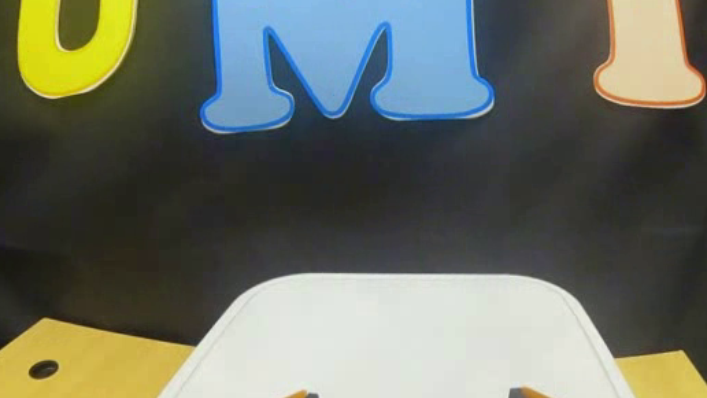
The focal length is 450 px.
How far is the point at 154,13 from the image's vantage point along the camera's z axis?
44.9 centimetres

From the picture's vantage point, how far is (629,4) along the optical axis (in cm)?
39.4

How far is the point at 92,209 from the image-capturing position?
53.3 centimetres

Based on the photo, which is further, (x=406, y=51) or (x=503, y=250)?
(x=503, y=250)

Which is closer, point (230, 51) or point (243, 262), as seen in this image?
point (230, 51)

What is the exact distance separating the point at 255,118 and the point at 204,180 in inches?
4.12

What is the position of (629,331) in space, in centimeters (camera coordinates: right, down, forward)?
(38.6, 21.0, 50.6)

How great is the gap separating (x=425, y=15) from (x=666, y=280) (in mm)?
493

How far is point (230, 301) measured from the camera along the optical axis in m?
0.548

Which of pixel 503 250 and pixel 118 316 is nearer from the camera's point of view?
pixel 503 250

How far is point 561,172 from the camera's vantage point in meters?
0.463

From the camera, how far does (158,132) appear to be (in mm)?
492

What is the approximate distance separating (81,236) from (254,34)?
1.303ft

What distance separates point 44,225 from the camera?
55.1 centimetres

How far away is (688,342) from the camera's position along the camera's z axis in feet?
1.616

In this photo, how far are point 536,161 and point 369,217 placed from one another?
0.667 ft

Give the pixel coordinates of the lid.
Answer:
(395,341)

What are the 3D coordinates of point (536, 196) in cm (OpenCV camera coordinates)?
(20.9, -0.5, 47.4)
